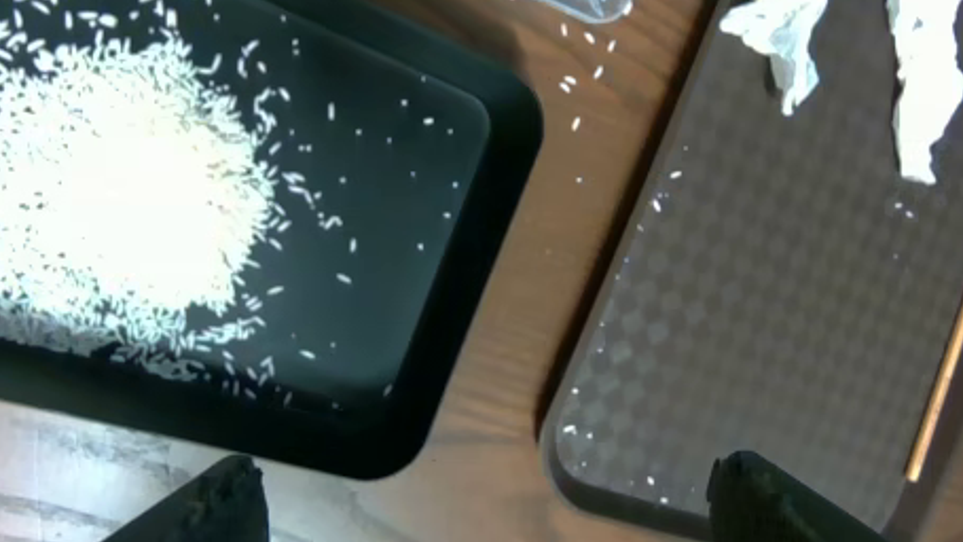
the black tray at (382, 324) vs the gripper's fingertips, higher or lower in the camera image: higher
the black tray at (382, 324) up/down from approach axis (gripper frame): 4.1 in down
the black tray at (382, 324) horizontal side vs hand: left
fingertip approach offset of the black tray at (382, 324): 8.1 in
